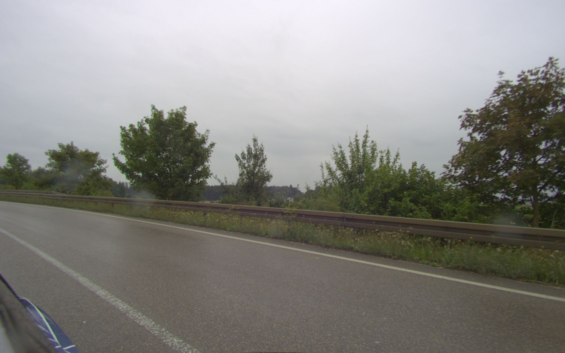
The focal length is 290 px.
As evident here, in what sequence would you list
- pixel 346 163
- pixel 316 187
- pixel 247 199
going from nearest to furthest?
pixel 346 163, pixel 316 187, pixel 247 199

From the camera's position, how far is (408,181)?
8.97 m

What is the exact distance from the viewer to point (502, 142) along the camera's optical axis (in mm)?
7732

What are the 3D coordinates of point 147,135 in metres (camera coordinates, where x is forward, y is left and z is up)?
(19.63, 8.71, 2.59)

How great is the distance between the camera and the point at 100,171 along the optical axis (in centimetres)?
2985

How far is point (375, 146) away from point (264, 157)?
670cm

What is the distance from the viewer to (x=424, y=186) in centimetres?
872

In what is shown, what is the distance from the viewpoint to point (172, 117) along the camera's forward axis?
59.4 feet

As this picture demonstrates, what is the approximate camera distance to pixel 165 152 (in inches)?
731

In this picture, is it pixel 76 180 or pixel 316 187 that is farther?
pixel 76 180

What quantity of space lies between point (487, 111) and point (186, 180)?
52.6ft

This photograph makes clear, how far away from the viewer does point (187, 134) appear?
1849 centimetres

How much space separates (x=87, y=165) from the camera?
89.8 ft

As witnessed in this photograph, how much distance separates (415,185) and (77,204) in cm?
1748

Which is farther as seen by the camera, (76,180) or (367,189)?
(76,180)

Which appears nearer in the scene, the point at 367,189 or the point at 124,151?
the point at 367,189

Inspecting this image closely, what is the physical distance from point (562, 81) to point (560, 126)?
193cm

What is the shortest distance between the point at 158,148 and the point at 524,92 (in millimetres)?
16443

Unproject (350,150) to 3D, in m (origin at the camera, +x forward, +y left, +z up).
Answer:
(12.69, -3.14, 1.05)

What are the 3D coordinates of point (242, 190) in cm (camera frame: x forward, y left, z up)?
(2007, 246, -101)

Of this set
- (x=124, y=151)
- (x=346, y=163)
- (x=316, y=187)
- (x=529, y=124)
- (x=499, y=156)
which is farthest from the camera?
(x=124, y=151)

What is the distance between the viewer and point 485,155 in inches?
301

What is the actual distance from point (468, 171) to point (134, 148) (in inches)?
668
